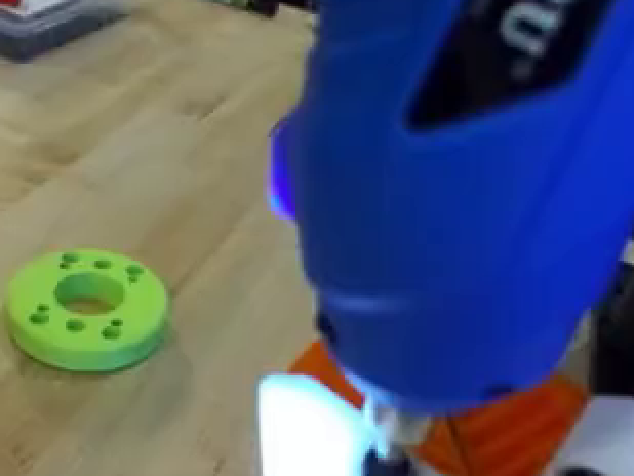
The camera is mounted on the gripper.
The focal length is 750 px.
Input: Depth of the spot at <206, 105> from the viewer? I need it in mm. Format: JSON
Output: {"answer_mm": 680}
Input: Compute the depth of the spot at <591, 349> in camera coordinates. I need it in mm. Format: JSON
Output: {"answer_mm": 486}
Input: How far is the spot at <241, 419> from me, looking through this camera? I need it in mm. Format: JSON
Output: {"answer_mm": 373}
